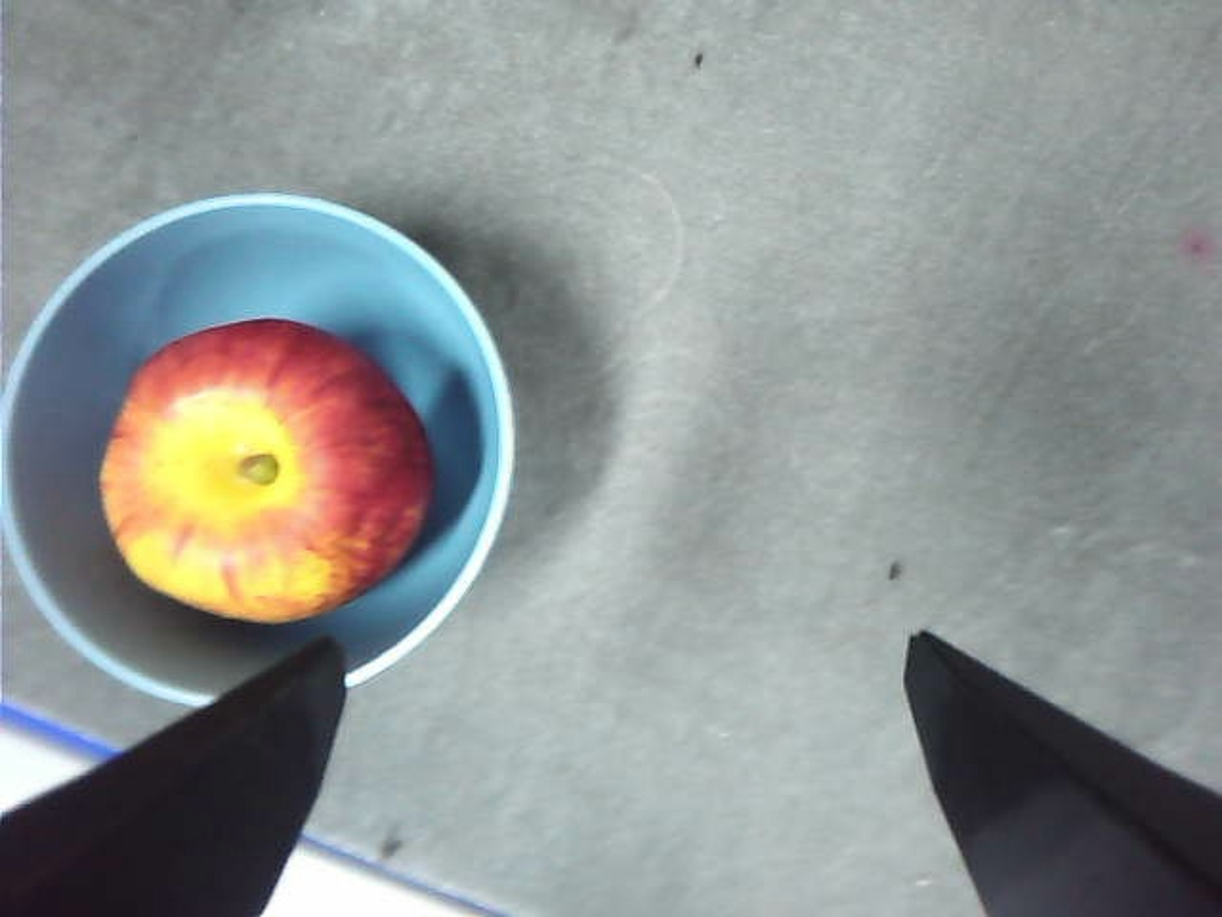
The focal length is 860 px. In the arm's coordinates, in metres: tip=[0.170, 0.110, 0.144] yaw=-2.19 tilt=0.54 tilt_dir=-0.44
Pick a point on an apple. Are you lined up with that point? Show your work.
Apple: at (264, 482)
Going straight down, the gripper lands at: (672, 630)
Error right in the picture ≈ -0.088 m
Error up in the picture ≈ 0.033 m
Picture right, in the arm's axes = (cos(yaw), sin(yaw)) = (cos(-2.19), sin(-2.19)) = (-0.580, -0.814)
Picture up, in the arm's axes = (-sin(yaw), cos(yaw)) = (0.814, -0.580)
Move = error right × picture right + error up × picture up = -0.088 × (-0.580, -0.814) + 0.033 × (0.814, -0.580) = (0.078, 0.052) m
New position = tip + move = (0.170, 0.110) + (0.078, 0.052) = (0.248, 0.162) m
Distance to move = √(0.078² + 0.052²) = 0.094 m
Lined up (within 0.02 m)? 0.094 ≥ 0.02, so no
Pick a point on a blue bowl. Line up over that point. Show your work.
Blue bowl: at (243, 256)
Going straight down, the gripper lands at: (672, 630)
Error right in the picture ≈ -0.111 m
Error up in the picture ≈ 0.095 m
Picture right, in the arm's axes = (cos(yaw), sin(yaw)) = (cos(-2.19), sin(-2.19)) = (-0.580, -0.814)
Picture up, in the arm's axes = (-sin(yaw), cos(yaw)) = (0.814, -0.580)
Move = error right × picture right + error up × picture up = -0.111 × (-0.580, -0.814) + 0.095 × (0.814, -0.580) = (0.142, 0.035) m
New position = tip + move = (0.170, 0.110) + (0.142, 0.035) = (0.312, 0.145) m
Distance to move = √(0.142² + 0.035²) = 0.146 m
Lined up to begin with (within 0.02 m)? 0.146 ≥ 0.02, so no
